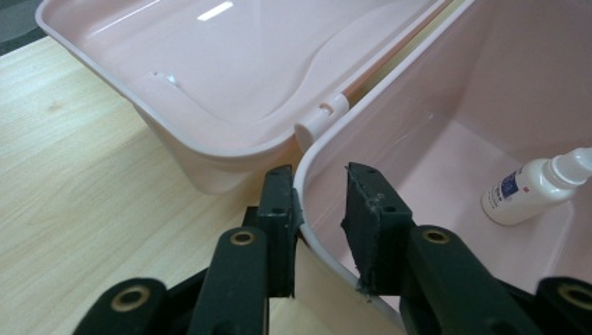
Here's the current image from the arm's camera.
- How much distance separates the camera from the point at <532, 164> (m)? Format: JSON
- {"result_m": 0.191}
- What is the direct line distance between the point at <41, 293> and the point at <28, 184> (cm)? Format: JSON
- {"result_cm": 8.0}
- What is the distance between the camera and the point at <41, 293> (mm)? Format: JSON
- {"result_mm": 182}
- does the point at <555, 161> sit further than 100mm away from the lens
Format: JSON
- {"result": true}
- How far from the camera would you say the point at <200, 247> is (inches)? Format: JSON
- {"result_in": 8.0}
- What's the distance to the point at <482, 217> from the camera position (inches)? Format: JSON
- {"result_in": 9.0}
